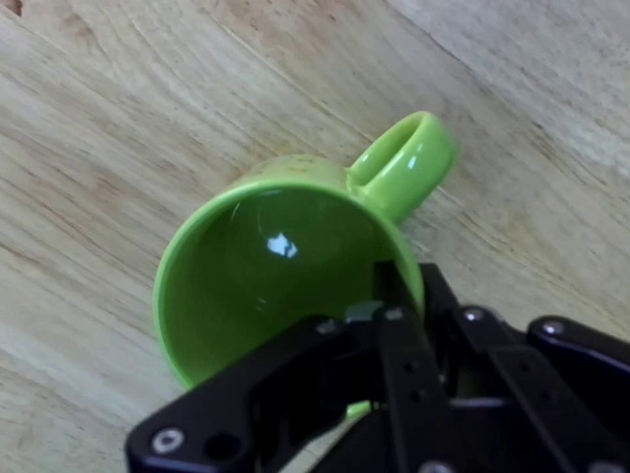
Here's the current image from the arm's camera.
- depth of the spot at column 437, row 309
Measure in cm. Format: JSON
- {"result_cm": 13.9}
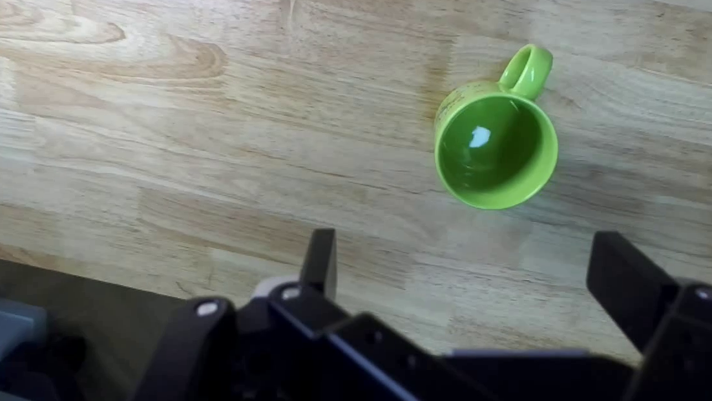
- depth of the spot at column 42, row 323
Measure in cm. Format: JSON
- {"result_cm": 146.8}
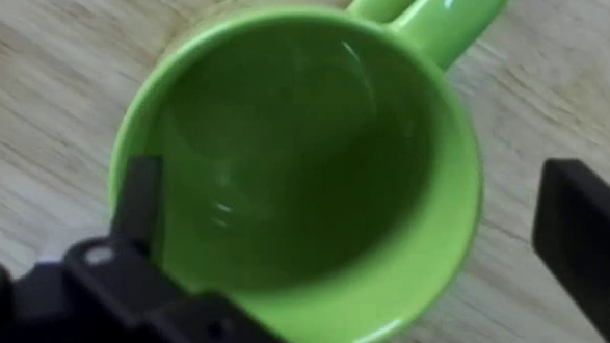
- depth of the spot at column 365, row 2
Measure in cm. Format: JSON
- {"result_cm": 25.0}
